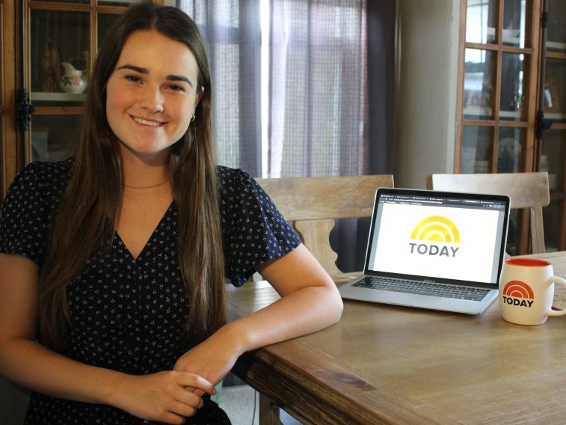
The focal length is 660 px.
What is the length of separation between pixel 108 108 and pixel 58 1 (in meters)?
1.13

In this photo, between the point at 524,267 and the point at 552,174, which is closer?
the point at 524,267

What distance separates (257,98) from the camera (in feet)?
8.66

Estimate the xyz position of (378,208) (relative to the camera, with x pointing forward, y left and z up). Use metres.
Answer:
(1.37, -0.20, 0.01)

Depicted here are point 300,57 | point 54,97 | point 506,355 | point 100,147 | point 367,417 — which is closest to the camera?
point 367,417

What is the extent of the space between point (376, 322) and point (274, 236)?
0.25 m

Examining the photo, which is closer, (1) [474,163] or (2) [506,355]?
(2) [506,355]

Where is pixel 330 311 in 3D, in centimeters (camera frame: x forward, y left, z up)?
(107, -8, -16)

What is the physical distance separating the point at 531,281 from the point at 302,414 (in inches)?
17.9

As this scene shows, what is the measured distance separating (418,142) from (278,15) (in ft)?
2.99

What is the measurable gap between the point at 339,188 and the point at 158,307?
75 centimetres

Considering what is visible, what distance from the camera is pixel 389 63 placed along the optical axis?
2.95m

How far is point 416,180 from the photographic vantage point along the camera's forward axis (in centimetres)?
314

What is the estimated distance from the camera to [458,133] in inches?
116

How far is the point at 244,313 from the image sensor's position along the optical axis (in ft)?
3.82

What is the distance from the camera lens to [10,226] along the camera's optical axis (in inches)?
44.2

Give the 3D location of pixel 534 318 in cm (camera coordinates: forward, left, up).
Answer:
(108, -41, -17)

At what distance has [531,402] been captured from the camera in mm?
754

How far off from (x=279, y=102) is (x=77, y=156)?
5.46 feet

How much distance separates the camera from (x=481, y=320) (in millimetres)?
1104

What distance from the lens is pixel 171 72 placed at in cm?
115

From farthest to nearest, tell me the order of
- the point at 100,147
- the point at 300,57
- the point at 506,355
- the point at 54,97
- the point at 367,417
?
the point at 300,57 → the point at 54,97 → the point at 100,147 → the point at 506,355 → the point at 367,417

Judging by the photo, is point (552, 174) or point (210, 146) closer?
point (210, 146)
